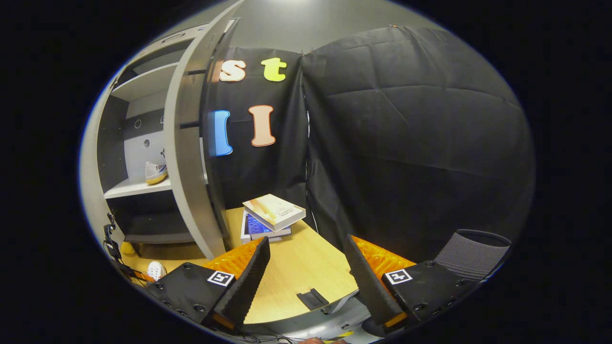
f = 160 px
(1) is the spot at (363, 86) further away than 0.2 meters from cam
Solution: Yes
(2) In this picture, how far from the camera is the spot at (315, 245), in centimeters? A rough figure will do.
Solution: Around 54 centimeters
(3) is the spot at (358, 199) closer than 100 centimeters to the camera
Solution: Yes
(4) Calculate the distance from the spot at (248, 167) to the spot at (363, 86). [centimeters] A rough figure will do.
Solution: Around 81 centimeters
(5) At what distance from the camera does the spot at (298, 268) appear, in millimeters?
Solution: Around 413 millimeters
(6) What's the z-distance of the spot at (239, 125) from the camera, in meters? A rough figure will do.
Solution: Around 0.77 meters
